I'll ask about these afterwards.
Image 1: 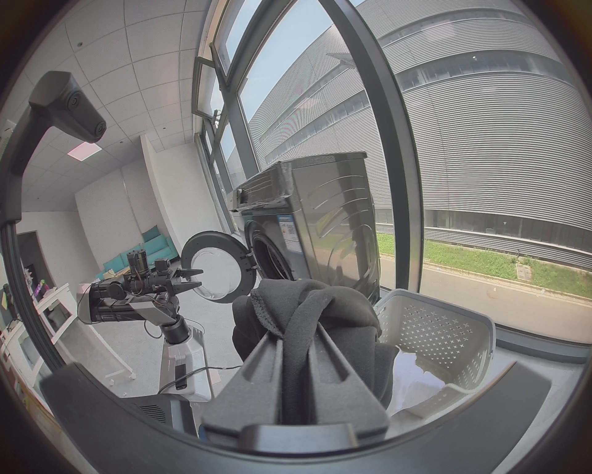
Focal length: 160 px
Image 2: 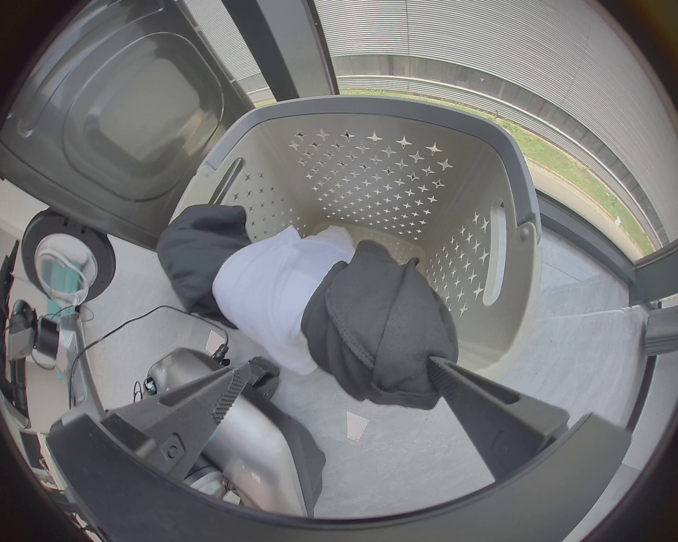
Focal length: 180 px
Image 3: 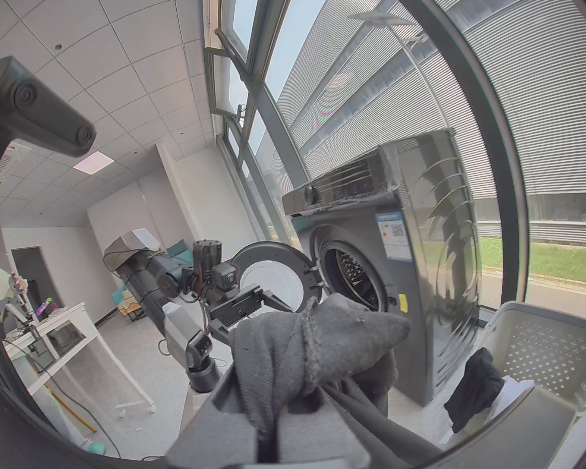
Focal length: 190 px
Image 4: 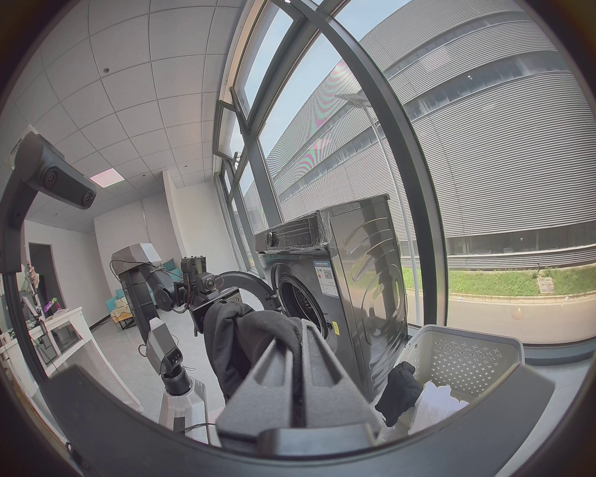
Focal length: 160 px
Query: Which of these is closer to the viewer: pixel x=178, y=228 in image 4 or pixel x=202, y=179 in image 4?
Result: pixel x=178, y=228 in image 4
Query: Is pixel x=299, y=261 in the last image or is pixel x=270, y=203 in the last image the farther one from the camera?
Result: pixel x=270, y=203 in the last image
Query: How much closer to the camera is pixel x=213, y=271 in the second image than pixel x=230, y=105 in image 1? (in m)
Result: 1.253 metres
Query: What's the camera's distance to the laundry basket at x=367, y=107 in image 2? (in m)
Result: 0.181 metres
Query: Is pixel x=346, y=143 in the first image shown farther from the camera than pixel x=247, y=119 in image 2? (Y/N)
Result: Y
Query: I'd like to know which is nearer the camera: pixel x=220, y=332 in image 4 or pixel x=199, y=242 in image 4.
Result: pixel x=220, y=332 in image 4
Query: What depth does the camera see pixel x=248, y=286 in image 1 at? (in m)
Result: 0.882 metres
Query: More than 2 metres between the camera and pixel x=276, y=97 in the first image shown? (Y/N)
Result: N
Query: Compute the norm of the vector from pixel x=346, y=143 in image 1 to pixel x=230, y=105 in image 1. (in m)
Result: 1.597 metres
